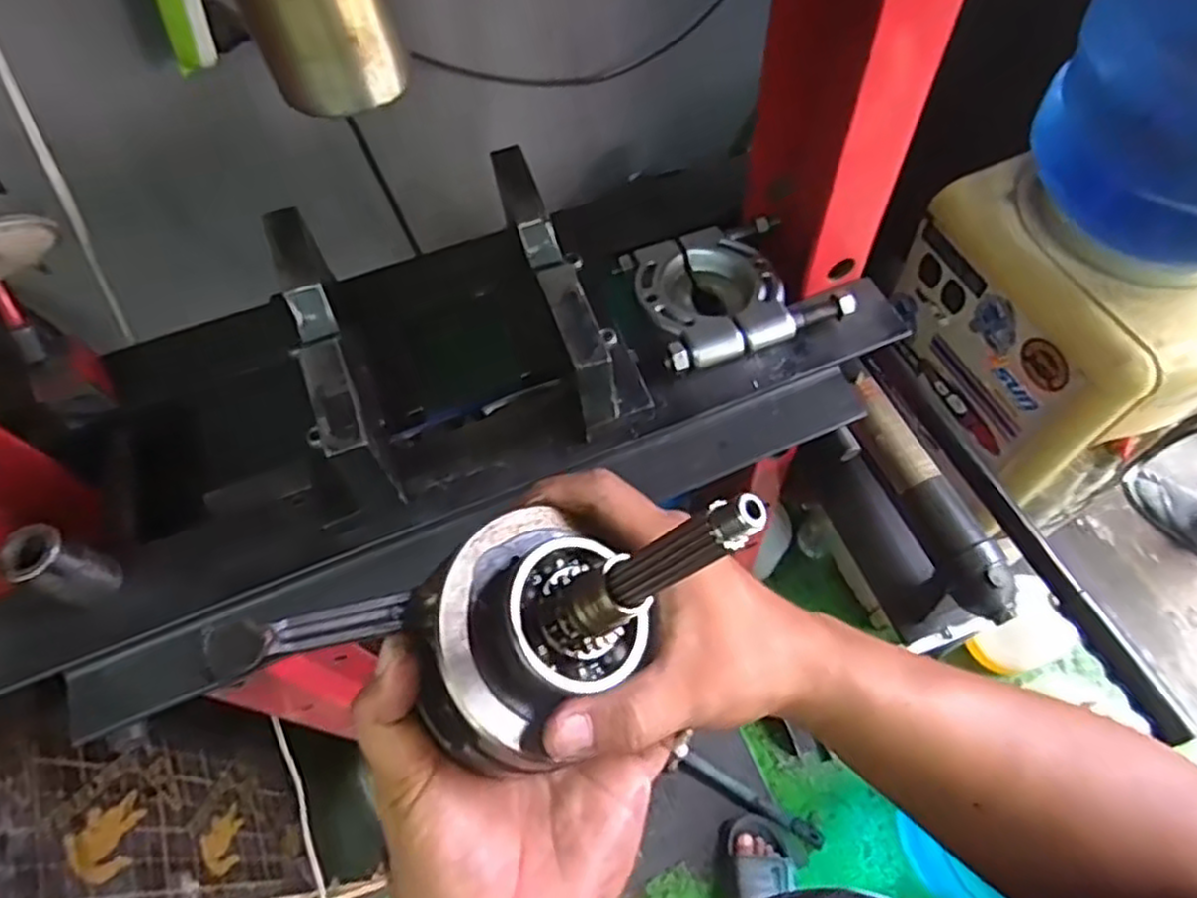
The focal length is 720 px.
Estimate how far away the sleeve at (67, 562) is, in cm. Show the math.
Edge pixels: (1, 544), (119, 587)
Real size ≈ 6.5 cm
Size in the image = √((119 - 1)² + (587 - 544)²) = 126 px
Depth = focal length × real size / size in the image = 720 × 6.5 / 126 = 37.1 cm
